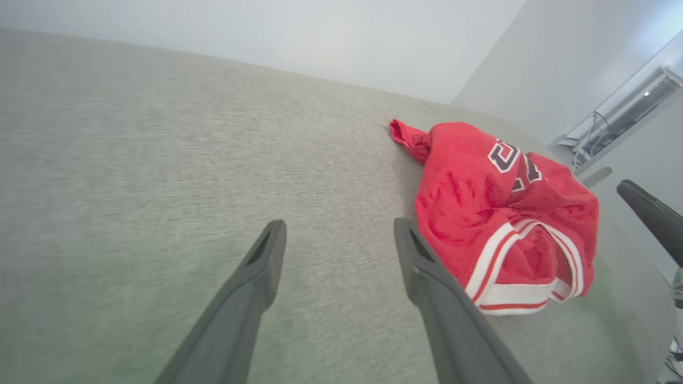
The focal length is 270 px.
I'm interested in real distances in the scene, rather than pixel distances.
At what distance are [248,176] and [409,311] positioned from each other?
0.127m

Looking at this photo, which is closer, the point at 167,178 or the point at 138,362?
the point at 138,362

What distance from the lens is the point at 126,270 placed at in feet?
0.397

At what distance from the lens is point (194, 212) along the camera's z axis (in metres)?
0.146

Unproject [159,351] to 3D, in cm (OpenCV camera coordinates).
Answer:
(-7.4, 6.5, 11.0)

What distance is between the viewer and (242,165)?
0.569 ft

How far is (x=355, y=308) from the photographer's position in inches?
5.85

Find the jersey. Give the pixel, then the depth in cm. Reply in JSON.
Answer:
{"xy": [488, 206], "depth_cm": 21.6}

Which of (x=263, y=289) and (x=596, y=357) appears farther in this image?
(x=596, y=357)

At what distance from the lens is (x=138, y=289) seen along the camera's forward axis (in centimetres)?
11.9

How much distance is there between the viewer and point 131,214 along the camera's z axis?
5.29 inches

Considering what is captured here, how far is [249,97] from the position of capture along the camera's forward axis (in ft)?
0.709

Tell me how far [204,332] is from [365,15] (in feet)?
1.620

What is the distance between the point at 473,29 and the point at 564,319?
58.0 centimetres

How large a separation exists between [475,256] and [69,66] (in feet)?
0.997

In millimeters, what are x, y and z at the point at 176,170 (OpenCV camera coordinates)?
(-95, -12, 156)

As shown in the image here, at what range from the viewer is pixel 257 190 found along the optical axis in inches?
6.56

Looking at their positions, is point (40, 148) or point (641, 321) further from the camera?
point (641, 321)
